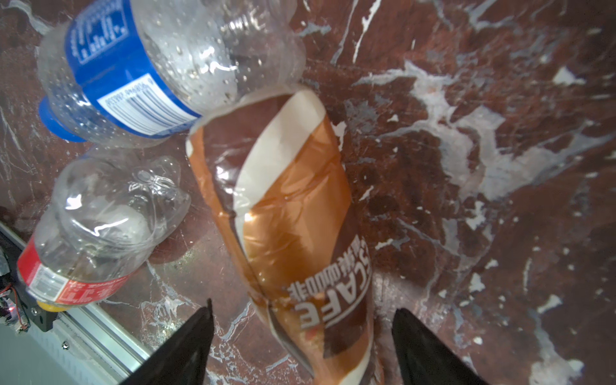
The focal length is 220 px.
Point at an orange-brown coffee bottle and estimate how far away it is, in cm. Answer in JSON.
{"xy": [293, 217], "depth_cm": 6.8}
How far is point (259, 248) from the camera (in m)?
0.071
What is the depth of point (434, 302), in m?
0.114
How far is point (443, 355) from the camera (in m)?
0.066
